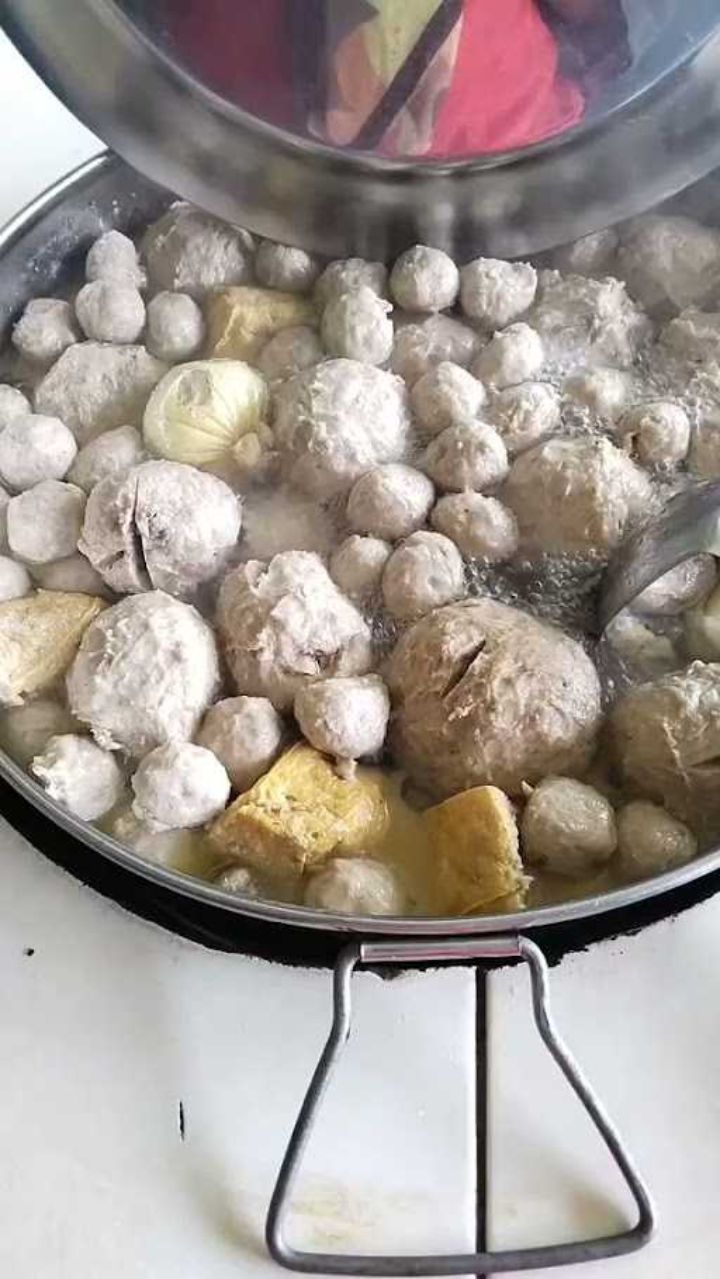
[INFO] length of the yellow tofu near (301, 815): 0.06 m
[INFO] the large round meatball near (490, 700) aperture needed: 0.08 m
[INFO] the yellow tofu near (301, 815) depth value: 0.70 m
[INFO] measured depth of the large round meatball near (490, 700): 0.71 m
